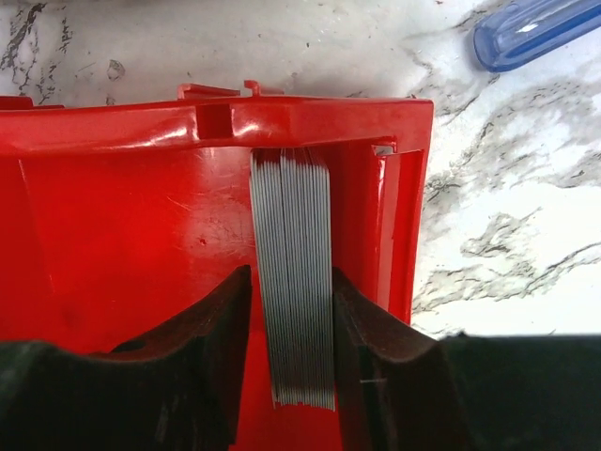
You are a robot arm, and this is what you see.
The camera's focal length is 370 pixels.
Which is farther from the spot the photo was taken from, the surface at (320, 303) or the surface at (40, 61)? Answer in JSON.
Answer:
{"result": "surface at (40, 61)"}
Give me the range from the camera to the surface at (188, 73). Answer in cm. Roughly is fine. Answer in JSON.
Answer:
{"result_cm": 15}
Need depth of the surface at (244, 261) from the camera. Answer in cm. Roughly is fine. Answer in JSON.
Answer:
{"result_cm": 17}
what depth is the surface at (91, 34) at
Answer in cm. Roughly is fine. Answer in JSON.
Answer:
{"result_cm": 14}
